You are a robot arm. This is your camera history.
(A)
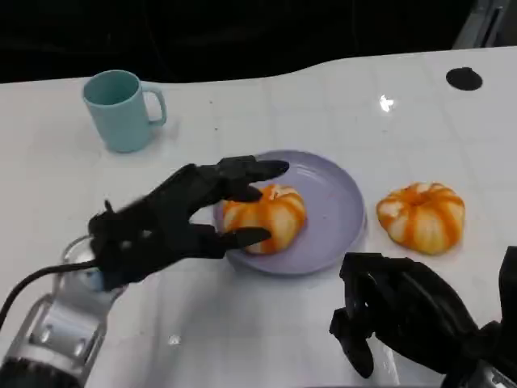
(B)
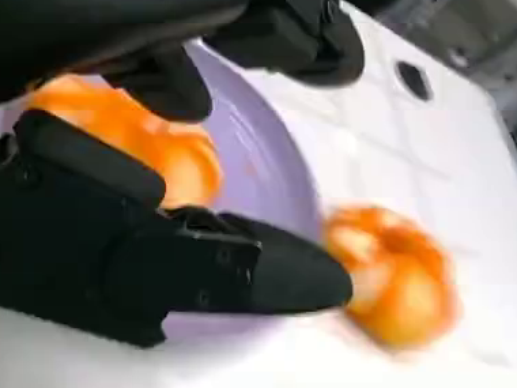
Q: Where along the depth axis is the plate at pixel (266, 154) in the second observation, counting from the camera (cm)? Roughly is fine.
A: Around 37 centimeters.
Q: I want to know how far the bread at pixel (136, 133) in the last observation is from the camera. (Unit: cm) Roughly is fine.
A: Around 26 centimeters.
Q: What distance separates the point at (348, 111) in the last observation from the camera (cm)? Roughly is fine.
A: Around 51 centimeters.
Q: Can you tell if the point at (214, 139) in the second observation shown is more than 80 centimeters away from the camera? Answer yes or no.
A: No.
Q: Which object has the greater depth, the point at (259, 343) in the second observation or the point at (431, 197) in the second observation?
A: The point at (431, 197) in the second observation.
